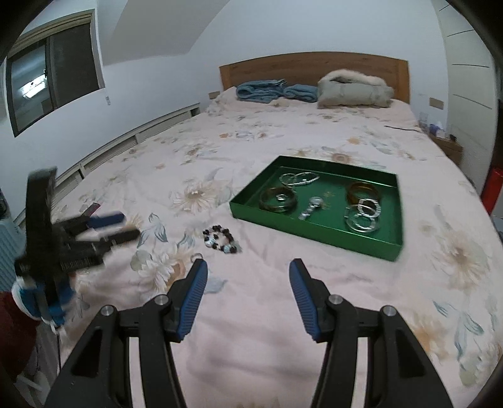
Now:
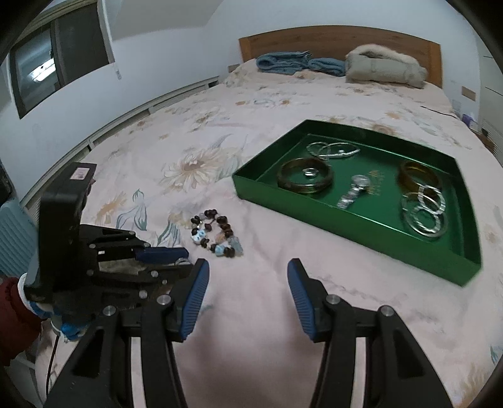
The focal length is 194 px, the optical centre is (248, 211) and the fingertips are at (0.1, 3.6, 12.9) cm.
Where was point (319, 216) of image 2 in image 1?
[287, 225]
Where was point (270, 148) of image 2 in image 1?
[254, 181]
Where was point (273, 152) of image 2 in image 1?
[256, 183]
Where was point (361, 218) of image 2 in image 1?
[315, 225]
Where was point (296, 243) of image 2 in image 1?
[274, 242]
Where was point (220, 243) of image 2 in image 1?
[226, 245]
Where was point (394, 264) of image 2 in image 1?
[337, 250]
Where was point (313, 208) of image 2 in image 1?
[283, 221]
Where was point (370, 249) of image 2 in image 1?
[321, 242]
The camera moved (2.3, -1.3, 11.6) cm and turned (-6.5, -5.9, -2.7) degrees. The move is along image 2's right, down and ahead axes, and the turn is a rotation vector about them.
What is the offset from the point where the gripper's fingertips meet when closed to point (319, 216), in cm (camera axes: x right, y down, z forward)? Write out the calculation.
In image 1: (287, 225)
Lens distortion: too large to triangulate
Depth by eye ≈ 17.4 cm
Right of the camera ≈ 6.6 cm
Down from the camera ≈ 0.4 cm
Offset = (right, down, depth) - fingertips = (6.6, 0.4, 17.4) - (0.1, 3.6, 12.9) = (6.5, -3.2, 4.5) cm
Between the fingers? no
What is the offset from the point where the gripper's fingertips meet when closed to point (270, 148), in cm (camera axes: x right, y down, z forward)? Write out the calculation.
In image 1: (254, 181)
Lens distortion: too large to triangulate
Depth by eye ≈ 27.3 cm
Right of the camera ≈ 3.2 cm
Down from the camera ≈ -9.3 cm
Offset = (right, down, depth) - fingertips = (3.2, -9.3, 27.3) - (0.1, 3.6, 12.9) = (3.1, -12.9, 14.4) cm
Between the fingers? no
